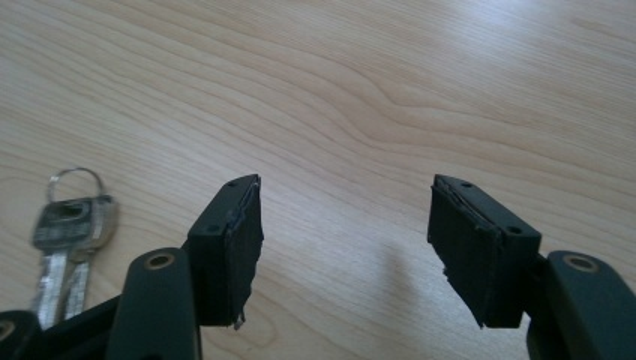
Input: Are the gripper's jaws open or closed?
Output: The gripper's jaws are open.
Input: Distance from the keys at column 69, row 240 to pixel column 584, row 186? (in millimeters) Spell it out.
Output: two hundred twelve millimetres
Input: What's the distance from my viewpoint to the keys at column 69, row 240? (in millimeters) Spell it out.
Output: one hundred twenty-one millimetres
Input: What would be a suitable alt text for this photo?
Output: A black robot gripper hovers over a light wood-grain surface with keys on a ring at the left.
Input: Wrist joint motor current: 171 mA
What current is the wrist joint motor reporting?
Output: The wrist joint motor is reporting a current of 171 mA.
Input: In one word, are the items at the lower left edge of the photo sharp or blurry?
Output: Blurry
